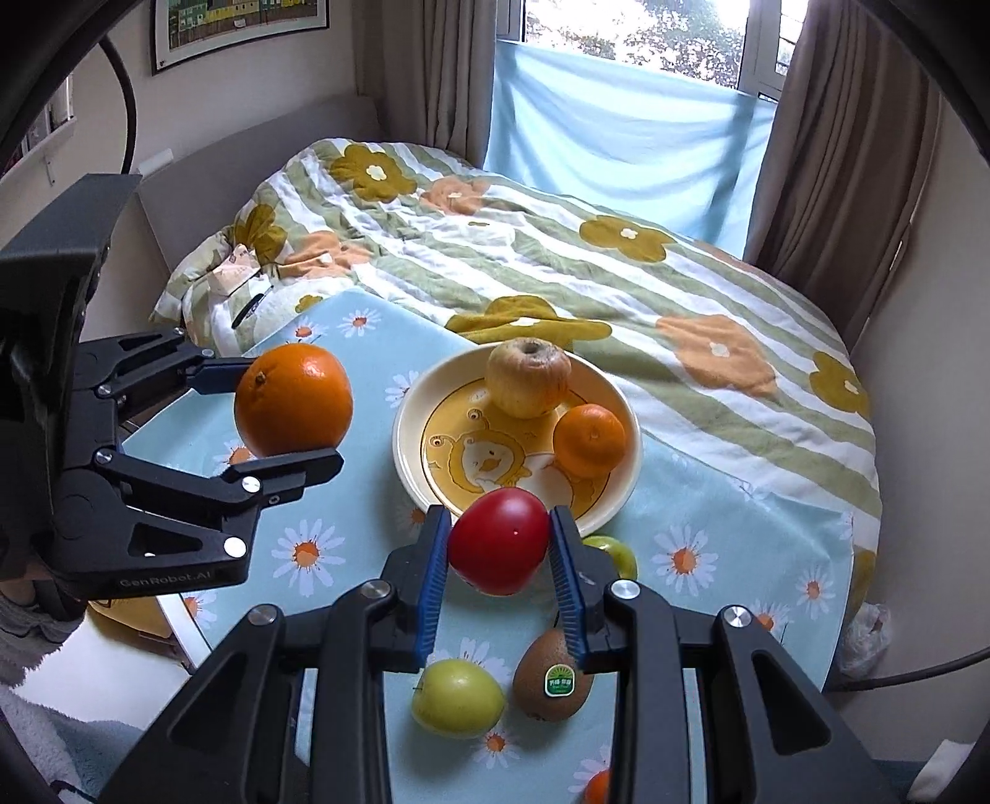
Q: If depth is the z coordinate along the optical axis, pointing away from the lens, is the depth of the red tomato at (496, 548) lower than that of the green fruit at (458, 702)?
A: yes
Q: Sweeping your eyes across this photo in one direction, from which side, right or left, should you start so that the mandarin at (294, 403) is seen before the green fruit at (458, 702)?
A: left
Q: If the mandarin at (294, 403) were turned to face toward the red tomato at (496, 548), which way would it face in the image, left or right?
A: right
